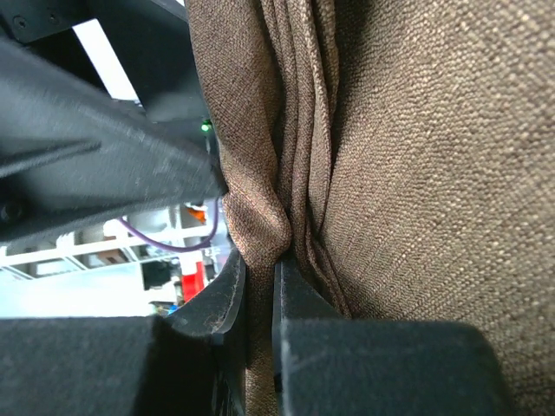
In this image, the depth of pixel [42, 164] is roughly 95 mm.
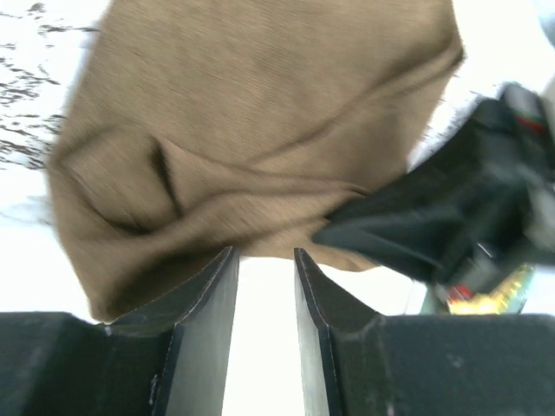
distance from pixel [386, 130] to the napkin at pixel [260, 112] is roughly 99 mm
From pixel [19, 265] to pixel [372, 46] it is 222 mm.
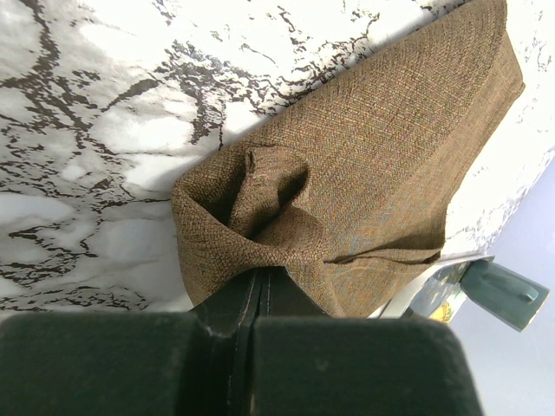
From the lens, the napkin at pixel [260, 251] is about 113 mm away.
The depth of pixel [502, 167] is 394 mm.
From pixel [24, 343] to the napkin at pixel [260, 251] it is 83 mm.
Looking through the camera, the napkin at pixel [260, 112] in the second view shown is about 182 mm away.
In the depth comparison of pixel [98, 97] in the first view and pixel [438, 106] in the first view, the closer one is pixel [438, 106] in the first view.
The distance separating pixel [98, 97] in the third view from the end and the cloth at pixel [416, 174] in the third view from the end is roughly 81 mm.
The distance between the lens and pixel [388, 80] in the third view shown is 136 mm.
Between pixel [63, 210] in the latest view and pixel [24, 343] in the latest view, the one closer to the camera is pixel [24, 343] in the latest view.
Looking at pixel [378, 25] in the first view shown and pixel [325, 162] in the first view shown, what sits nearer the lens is pixel [378, 25] in the first view shown.
